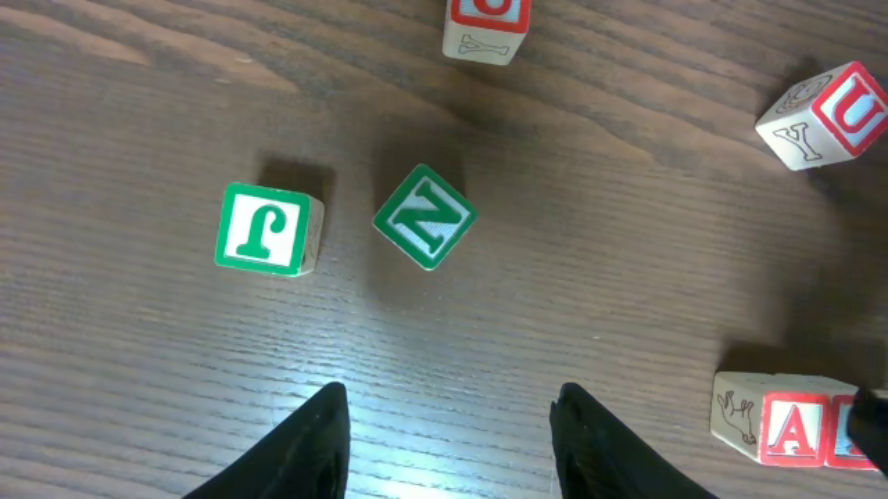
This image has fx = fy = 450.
**Would the gripper miss the cube at [426, 215] by more than 3 centimeters if it went straight ahead?
A. Yes
B. No**
B.

**Tell me which way the red-edged block at [797, 410] should move sideways to be centred in the frame.
A. left
B. right**
A.

**Is a 3 centimeters forward movement of the gripper going to overshoot the red-edged block at [797, 410] with the fingertips?
A. Yes
B. No**
B.

**Down or up: in the picture, where is the red-edged block at [797, 410] compared with the cube at [426, 215]?
A. up
B. down**
B.

**Is a 3.9 centimeters forward movement of the gripper going to undershoot the cube at [426, 215] with the fingertips?
A. Yes
B. No**
A.

